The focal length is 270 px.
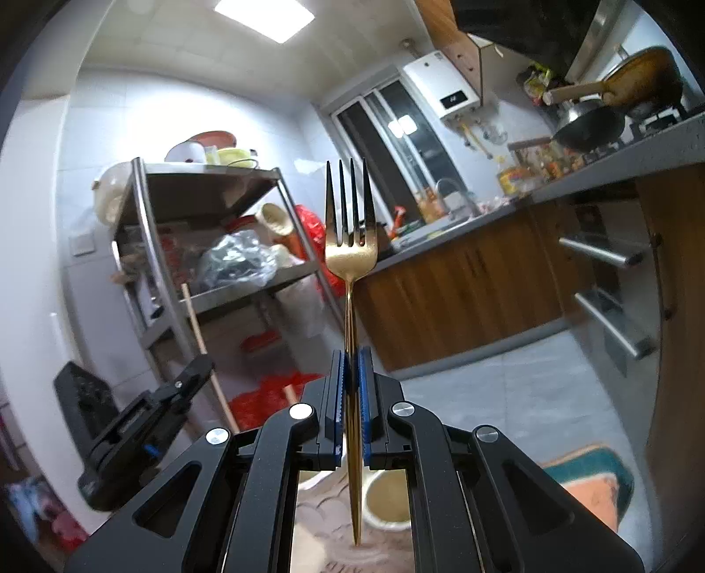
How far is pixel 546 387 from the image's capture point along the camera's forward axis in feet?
3.008

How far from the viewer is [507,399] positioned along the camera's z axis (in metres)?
1.012

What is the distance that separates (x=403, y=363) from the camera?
66.78 inches

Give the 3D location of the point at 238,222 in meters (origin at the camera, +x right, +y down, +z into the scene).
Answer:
(-0.415, -0.251, 0.898)

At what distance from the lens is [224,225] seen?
1.070 meters

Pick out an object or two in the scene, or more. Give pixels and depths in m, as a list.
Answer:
- gold fork [351,246]: 0.137 m
- floor [528,396]: 0.939 m

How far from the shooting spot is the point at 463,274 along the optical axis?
1.394 meters

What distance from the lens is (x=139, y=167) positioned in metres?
0.447

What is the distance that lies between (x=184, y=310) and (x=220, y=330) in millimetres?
471

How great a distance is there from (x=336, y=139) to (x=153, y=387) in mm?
2183

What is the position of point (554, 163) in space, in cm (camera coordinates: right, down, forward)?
(115.4, -73.4, 110.3)

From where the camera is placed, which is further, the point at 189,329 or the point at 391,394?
the point at 189,329

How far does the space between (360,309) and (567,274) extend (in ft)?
4.004

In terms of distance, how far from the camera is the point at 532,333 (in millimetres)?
1283

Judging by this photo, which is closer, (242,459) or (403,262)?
(242,459)

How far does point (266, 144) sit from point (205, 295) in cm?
146.2

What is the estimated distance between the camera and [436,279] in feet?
4.815

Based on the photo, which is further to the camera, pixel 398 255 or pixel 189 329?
pixel 398 255
